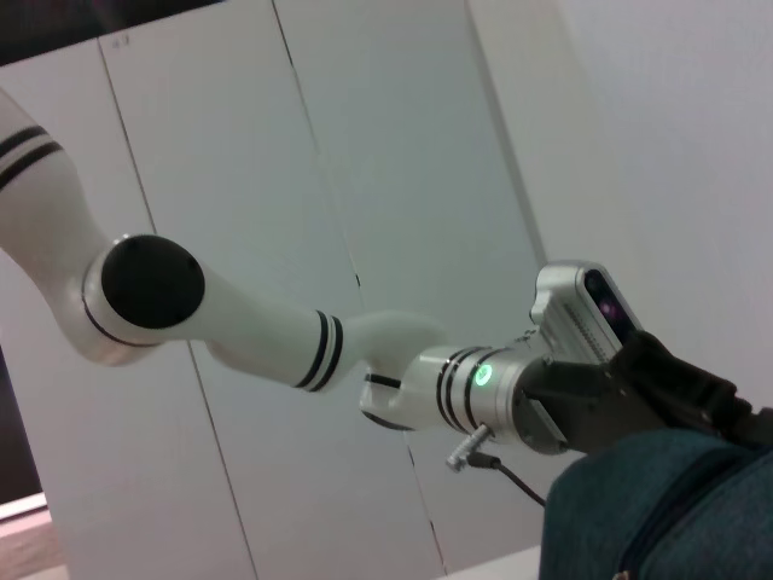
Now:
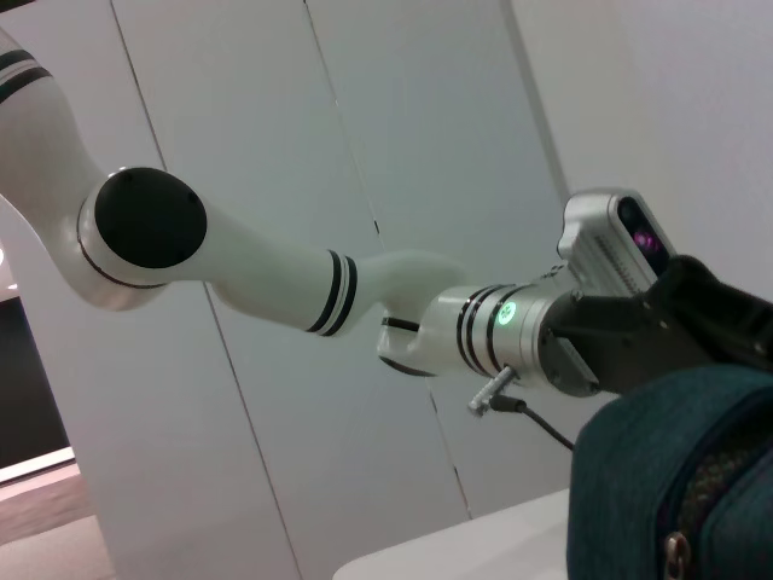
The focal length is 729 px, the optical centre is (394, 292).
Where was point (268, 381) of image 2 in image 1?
[247, 432]
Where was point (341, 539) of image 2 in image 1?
out of view
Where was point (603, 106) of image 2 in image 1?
[576, 176]
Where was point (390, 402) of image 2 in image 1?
[368, 456]
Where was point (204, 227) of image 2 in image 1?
[202, 291]
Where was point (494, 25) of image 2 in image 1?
[475, 95]
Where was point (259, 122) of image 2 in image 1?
[247, 179]
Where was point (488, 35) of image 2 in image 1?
[469, 104]
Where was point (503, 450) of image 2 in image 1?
[478, 505]
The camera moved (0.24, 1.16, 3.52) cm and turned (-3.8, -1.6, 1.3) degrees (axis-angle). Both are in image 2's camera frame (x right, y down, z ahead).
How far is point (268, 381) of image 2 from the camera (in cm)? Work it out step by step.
In image 1: (247, 432)
Lens distortion: small
Corrected for the turn = (247, 432) rotated by (3.8, 1.6, -1.3) degrees = (272, 385)
Shift in x = 272 − 268 = 4 px, too small to triangulate
Depth by eye ≈ 138.4 cm
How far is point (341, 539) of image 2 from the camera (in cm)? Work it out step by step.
In image 1: out of view, so can't triangulate
Depth by eye ≈ 138.4 cm
